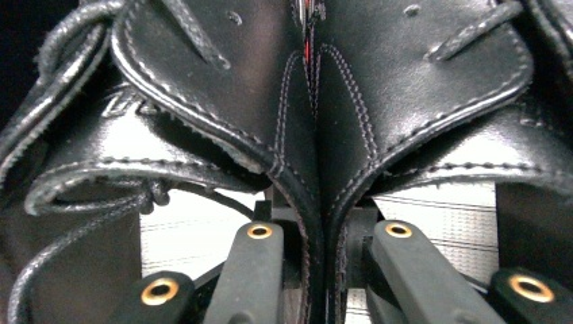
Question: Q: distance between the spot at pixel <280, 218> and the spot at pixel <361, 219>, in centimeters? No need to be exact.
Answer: 2 cm.

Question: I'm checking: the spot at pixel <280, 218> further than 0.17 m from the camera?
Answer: No.

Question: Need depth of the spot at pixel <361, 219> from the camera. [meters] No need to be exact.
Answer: 0.08 m.

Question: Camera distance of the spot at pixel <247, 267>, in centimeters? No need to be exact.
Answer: 6 cm.

